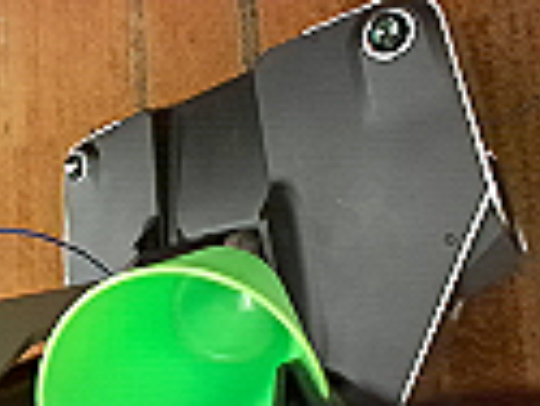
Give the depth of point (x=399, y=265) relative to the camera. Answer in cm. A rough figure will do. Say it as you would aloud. forty-two centimetres
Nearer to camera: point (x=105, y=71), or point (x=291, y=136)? point (x=291, y=136)
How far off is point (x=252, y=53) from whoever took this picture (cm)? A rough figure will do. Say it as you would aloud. eighty-four centimetres
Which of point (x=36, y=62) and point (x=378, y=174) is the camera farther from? point (x=36, y=62)
